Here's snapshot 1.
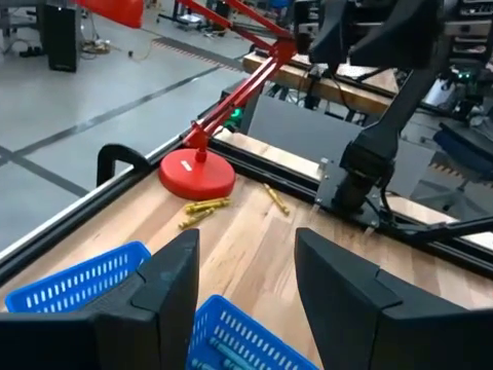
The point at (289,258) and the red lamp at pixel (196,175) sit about 0.2 m from each other.
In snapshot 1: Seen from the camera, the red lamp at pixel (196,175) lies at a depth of 0.6 m.
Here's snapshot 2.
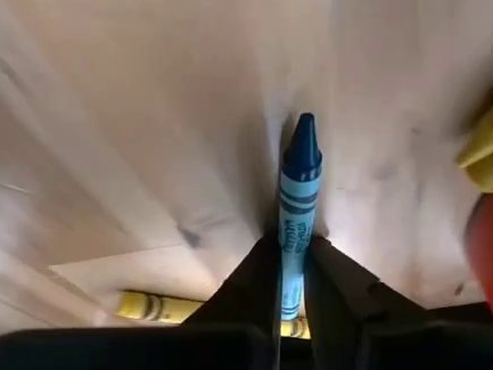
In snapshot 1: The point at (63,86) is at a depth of 2.9 m.
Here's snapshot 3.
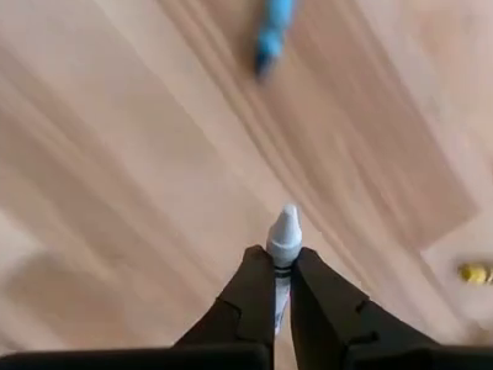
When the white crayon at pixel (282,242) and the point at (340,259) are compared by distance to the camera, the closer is the white crayon at pixel (282,242).
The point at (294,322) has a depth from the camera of 0.1 m.
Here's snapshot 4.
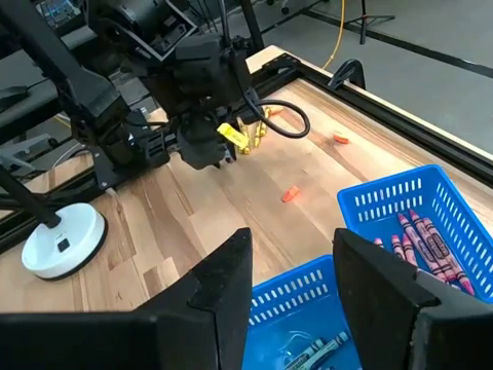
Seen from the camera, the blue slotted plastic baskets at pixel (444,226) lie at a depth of 0.3 m.
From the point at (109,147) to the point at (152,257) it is 0.2 m.
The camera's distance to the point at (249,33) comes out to 2.6 m.
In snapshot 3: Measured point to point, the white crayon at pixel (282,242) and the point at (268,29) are 0.1 m apart.
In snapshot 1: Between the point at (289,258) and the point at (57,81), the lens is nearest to the point at (289,258).
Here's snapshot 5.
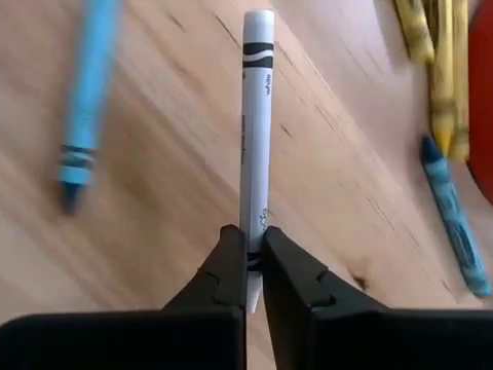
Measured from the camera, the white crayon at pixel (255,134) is 0.1 m away.
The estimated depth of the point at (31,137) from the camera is 0.1 m.
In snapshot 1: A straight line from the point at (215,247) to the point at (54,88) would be 3.0 m long.
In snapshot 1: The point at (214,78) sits 4.1 m from the camera.
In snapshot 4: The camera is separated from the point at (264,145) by 0.6 m.
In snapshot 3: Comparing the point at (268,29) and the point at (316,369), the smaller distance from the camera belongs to the point at (316,369).
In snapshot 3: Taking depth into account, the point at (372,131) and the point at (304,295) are 0.1 m apart.
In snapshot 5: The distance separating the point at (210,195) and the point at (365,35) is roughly 0.1 m.
